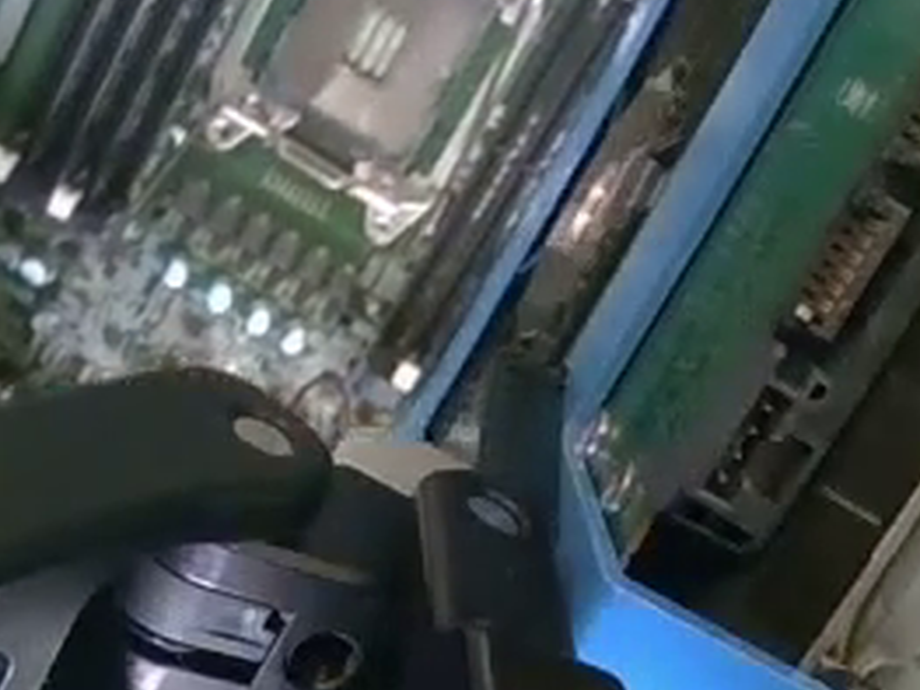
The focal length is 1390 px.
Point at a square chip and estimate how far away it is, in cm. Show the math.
Pixel: (383, 29)
Edges: (300, 11), (449, 89)
Size in the image = √((449 - 300)² + (89 - 11)²) = 168 px
True size ≈ 5.1 cm
Depth = focal length · true size / size in the image = 1390 · 5.1 / 168 = 42.2 cm
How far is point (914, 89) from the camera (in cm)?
13.2
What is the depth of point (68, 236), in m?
0.445
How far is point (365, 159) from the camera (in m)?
0.440
